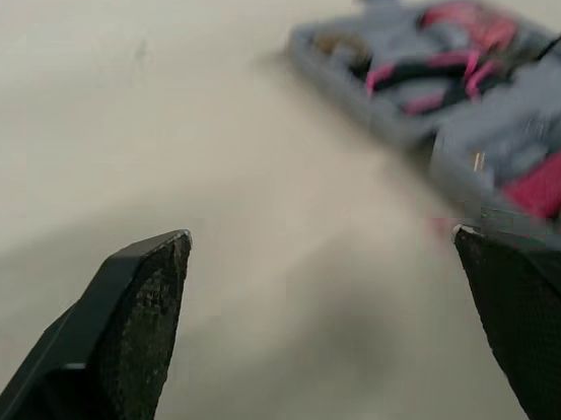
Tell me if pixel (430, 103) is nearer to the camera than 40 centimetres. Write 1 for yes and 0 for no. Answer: 1
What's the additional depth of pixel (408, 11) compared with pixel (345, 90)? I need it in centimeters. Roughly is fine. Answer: 8
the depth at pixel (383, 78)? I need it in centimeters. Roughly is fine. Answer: 23
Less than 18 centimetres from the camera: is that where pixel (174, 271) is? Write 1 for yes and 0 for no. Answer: 1
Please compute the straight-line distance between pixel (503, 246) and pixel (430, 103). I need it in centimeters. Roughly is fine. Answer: 15
